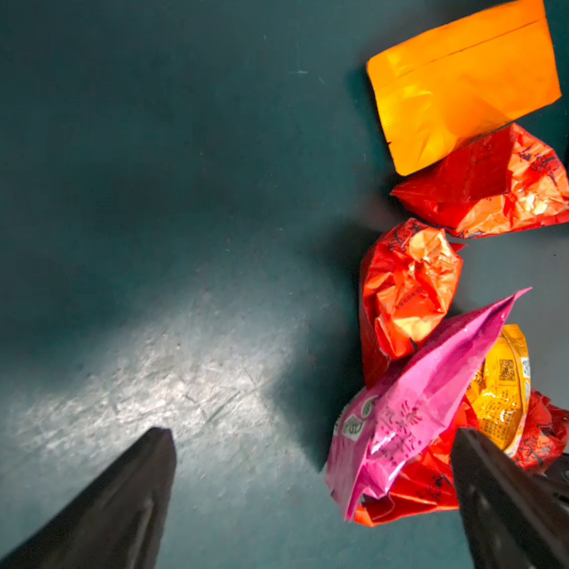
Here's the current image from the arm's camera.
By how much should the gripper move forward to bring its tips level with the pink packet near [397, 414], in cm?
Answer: Around 4.3 cm
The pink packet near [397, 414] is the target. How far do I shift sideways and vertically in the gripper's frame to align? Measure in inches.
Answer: Right by 1.4 in, then down by 1.4 in
